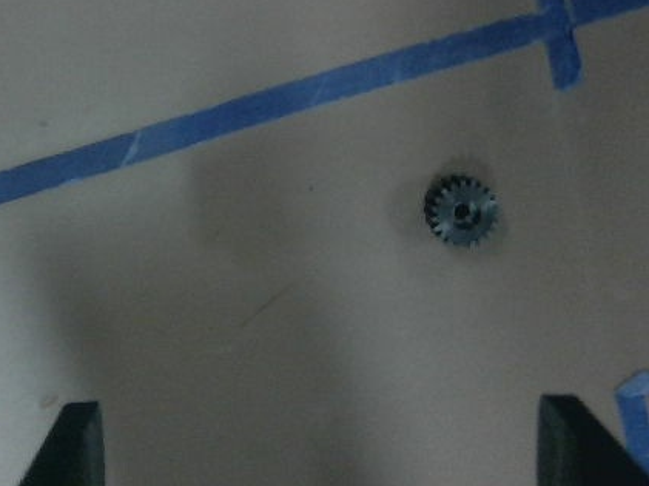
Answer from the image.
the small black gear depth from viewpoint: 231 millimeters
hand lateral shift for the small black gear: 52 millimeters to the right
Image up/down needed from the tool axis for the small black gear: up
